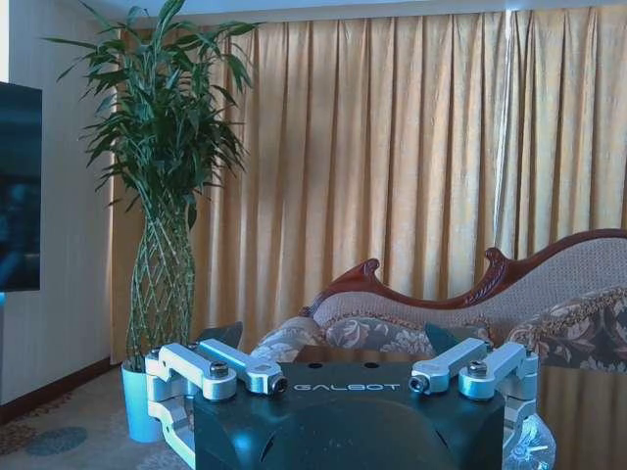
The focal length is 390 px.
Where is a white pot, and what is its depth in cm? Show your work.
Pixel: (138, 410)
Endpoints: (135, 371), (146, 443)
Apparent span = √((146 − 135)² + (443 − 371)²) = 73 px
Actual span ≈ 35.2 cm
Depth = focal length × actual span ÷ apparent span = 390 × 35.2 ÷ 73 = 188.1 cm
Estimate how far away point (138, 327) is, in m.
1.86
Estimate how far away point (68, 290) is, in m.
2.31
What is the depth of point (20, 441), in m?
1.80
